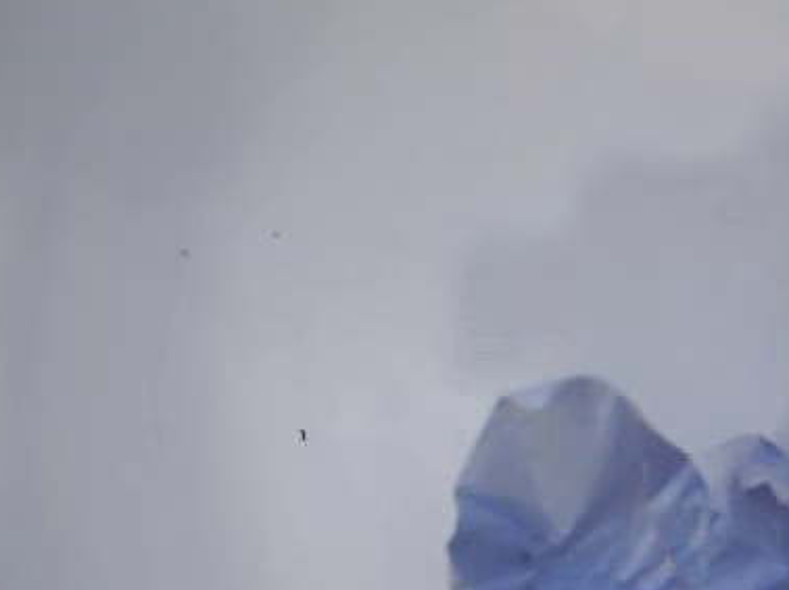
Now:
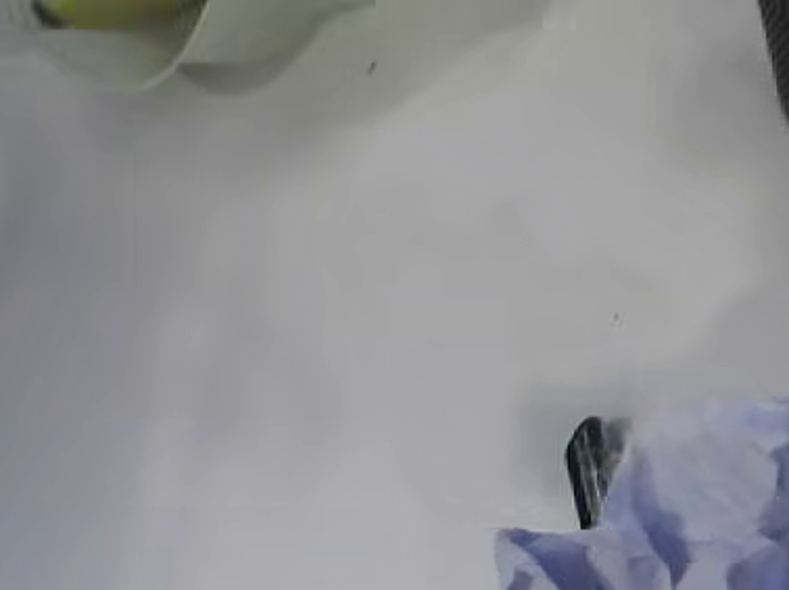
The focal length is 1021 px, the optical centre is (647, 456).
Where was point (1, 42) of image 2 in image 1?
out of view
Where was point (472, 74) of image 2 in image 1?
out of view
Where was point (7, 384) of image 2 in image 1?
out of view
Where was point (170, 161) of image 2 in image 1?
out of view
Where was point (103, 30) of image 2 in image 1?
out of view
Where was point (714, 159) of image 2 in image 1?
out of view
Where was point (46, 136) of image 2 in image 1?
out of view
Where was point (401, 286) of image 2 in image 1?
out of view
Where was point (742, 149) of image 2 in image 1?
out of view
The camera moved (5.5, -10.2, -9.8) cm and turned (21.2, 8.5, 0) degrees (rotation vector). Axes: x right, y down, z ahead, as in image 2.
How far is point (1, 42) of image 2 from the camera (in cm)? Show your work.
In image 1: out of view, so can't triangulate
Estimated depth ≈ 32.9 cm
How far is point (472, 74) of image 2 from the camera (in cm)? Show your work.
In image 1: out of view, so can't triangulate
Estimated depth ≈ 32.2 cm
